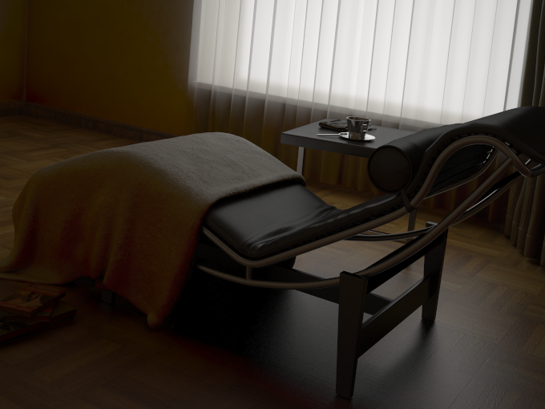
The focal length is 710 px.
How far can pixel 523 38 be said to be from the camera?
3.27 metres

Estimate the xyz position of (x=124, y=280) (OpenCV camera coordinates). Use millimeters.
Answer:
(-469, 235, 2360)

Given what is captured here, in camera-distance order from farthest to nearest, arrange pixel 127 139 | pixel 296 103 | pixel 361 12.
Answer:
pixel 127 139 > pixel 296 103 > pixel 361 12

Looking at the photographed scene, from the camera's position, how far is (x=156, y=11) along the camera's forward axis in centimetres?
466

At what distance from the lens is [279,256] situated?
2063 mm

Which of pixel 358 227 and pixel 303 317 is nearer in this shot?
pixel 358 227

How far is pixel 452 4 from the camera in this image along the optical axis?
346 cm

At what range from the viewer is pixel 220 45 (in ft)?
14.1

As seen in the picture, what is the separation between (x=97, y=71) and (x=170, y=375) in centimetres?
346

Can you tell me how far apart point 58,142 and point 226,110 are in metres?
1.16

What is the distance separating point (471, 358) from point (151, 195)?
1.12 meters

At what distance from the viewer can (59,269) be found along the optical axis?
8.45 feet

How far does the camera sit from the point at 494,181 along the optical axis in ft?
5.47

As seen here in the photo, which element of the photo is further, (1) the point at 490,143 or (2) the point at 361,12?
(2) the point at 361,12

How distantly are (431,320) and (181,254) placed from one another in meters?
0.90

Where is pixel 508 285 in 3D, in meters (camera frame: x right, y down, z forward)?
(0.95, 0.32, 2.86)

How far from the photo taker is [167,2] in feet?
15.1

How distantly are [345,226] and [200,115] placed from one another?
8.89ft

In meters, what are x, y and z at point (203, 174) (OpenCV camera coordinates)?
(-0.23, -0.10, 2.36)

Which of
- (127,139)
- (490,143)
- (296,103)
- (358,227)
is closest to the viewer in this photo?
(490,143)

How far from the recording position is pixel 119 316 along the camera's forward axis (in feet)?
7.81

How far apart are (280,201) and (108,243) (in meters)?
0.57

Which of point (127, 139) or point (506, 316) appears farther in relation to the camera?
point (127, 139)
